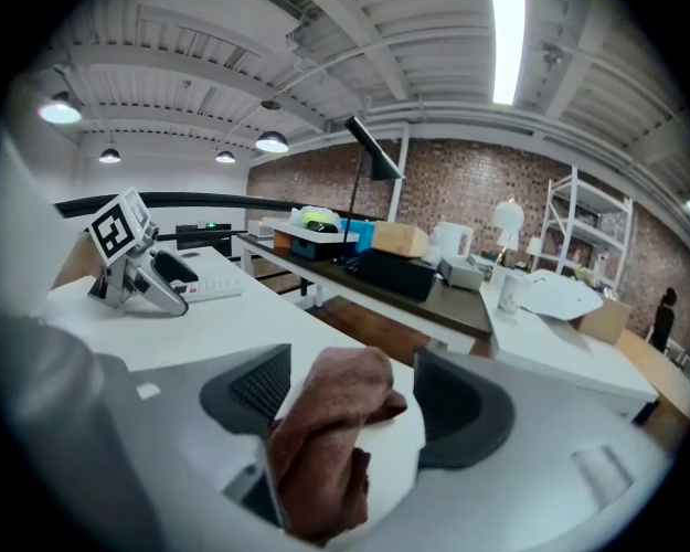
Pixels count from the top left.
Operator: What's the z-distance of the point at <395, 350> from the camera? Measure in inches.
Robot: Approx. 48.8in.
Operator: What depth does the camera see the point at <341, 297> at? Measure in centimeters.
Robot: Approx. 196.7cm.
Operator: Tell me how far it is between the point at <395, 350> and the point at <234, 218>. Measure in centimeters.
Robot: Approx. 658.3cm.
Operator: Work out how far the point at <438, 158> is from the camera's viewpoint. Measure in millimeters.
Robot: Approx. 1856mm.
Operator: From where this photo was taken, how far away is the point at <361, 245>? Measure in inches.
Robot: Approx. 29.7in.
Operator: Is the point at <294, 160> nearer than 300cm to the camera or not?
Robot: No.
